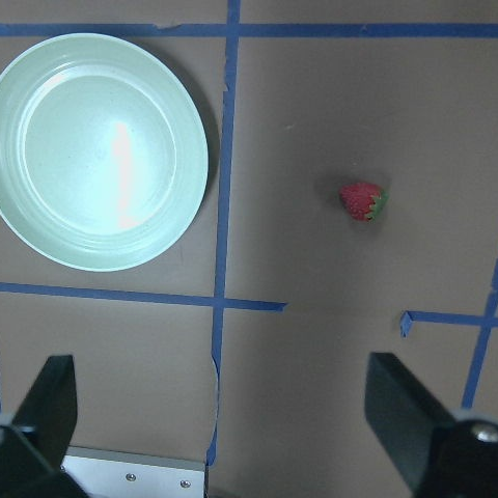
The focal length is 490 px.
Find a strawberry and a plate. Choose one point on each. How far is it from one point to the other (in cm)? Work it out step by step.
Strawberry: at (364, 199), depth ≈ 38.1 cm
Plate: at (91, 140), depth ≈ 41.5 cm
Difference across the image ≈ 22.7 cm
Depth difference = 41.5 - 38.1 = 3.4 cm
Straight-line distance = √(difference across the image² + depth difference²) = √(22.7² + 3.4²) = 23.0 cm
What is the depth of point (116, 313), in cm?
47.5
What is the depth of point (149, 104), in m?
0.397
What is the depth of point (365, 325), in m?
0.443
